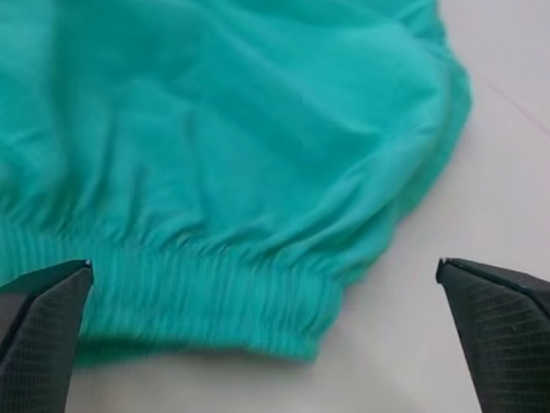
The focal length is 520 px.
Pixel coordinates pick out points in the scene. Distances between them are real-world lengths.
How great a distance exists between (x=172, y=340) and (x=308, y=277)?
40mm

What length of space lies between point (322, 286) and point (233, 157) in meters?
0.049

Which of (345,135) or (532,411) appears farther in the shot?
(345,135)

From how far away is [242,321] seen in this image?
0.130 metres

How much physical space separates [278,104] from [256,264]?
0.065 metres

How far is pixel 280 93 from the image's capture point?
0.179 metres

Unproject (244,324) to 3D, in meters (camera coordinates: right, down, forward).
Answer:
(-0.008, 0.030, 0.130)

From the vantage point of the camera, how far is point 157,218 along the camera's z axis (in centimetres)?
13.3

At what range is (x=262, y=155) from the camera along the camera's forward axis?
6.52 inches

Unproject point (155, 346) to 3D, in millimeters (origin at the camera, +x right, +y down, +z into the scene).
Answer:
(-29, 34, 122)

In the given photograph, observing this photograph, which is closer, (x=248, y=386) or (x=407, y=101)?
(x=248, y=386)

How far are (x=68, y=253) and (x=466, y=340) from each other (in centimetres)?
8.3

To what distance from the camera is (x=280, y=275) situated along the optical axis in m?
0.137

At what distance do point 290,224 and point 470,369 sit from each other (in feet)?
0.205

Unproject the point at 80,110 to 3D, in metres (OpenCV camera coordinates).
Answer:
(-0.051, -0.025, 0.131)

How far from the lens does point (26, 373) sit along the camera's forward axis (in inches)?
2.58

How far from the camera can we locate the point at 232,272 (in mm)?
133

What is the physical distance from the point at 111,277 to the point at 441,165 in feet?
0.424

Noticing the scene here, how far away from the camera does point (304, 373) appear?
5.32 inches

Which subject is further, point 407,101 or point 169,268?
point 407,101

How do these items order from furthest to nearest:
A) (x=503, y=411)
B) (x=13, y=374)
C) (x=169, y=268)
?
(x=169, y=268)
(x=503, y=411)
(x=13, y=374)

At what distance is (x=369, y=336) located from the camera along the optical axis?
0.146 m

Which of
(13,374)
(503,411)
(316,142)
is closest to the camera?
(13,374)
